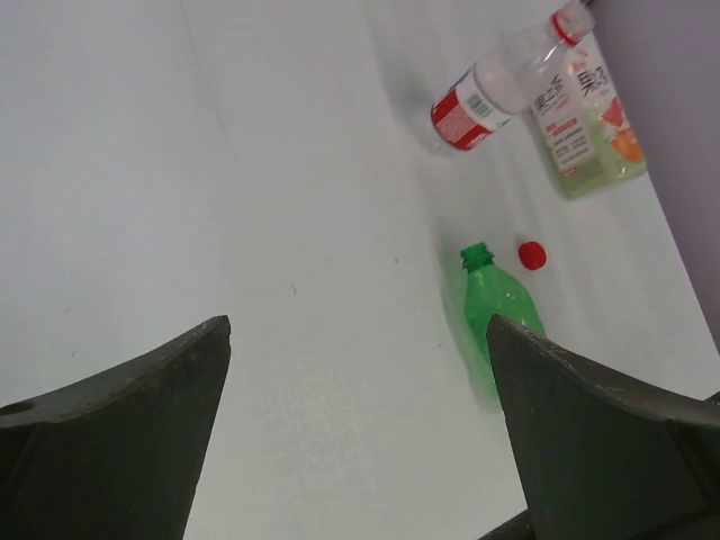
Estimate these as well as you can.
Q1. From which side should air be blown at the small green bottle @ [496, 291] to move it toward the photo's middle, left or right? Return JSON.
A1. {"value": "right"}

Q2. A curtain is raised over the photo from its bottom edge. Which of the small green bottle @ [496, 291] or the wider bottle @ [519, 68] gets covered first? Return JSON.
A2. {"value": "the small green bottle"}

Q3. In OpenGL-style texture coordinates with v = 0 at the bottom of the image, which has the smaller v, the small green bottle @ [496, 291] or the wider bottle @ [519, 68]? Return JSON.
A3. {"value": "the small green bottle"}

